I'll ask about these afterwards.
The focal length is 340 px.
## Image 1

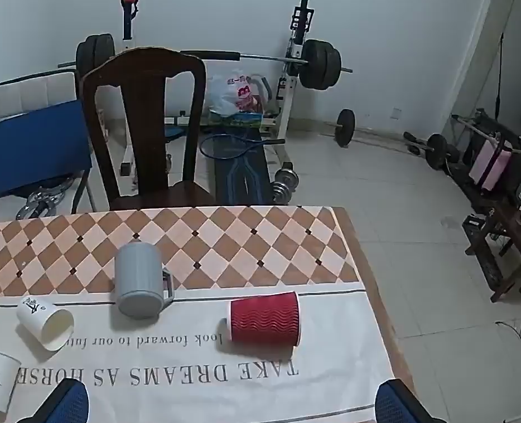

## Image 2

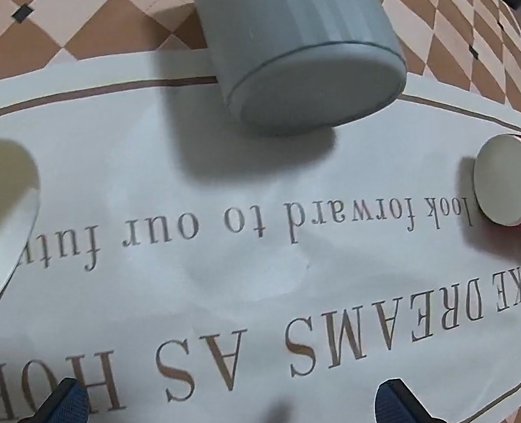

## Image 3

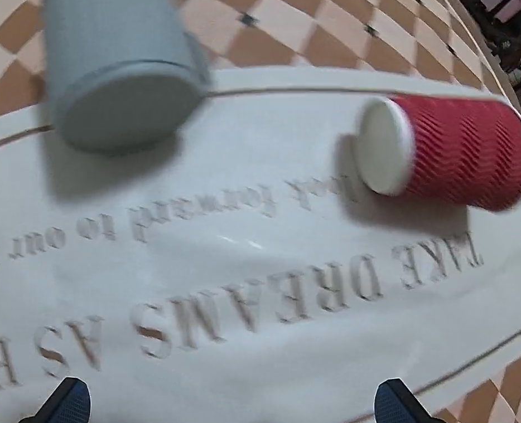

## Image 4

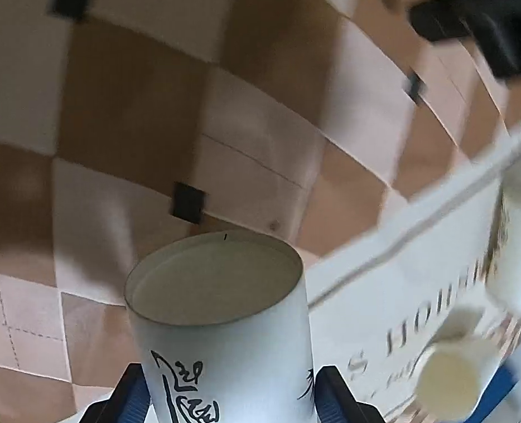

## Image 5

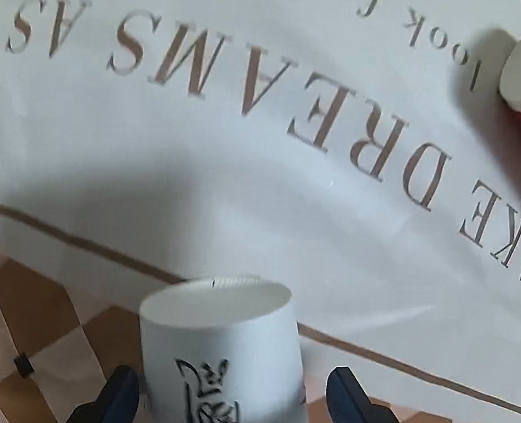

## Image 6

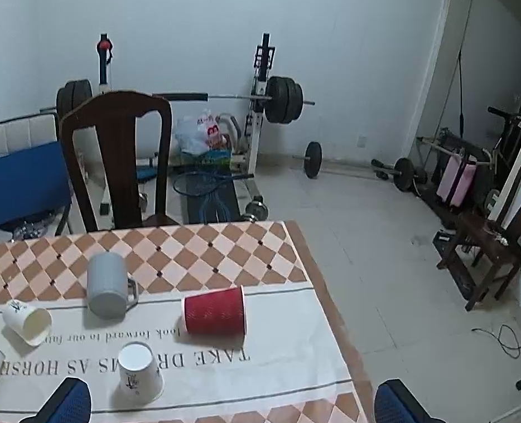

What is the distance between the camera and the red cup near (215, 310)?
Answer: around 53.7 cm
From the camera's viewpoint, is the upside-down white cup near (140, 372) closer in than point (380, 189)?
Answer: yes
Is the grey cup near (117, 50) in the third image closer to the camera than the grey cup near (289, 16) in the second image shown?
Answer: no
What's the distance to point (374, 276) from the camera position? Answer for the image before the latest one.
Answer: around 12.5 cm
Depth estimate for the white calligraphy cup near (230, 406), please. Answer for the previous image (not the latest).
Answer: around 8.0 cm
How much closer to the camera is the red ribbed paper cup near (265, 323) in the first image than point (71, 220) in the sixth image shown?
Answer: 89.9 cm
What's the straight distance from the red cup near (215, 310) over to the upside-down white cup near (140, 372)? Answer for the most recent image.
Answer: around 16.7 cm
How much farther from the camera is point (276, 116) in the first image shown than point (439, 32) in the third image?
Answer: 193.5 cm
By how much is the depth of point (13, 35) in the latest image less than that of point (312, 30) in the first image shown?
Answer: 71.7 cm
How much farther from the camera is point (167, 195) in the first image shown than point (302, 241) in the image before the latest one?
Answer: 111.2 cm
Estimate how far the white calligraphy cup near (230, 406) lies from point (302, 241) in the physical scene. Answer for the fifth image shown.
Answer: around 6.2 cm
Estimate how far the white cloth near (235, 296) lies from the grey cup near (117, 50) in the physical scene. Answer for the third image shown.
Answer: around 13.4 cm
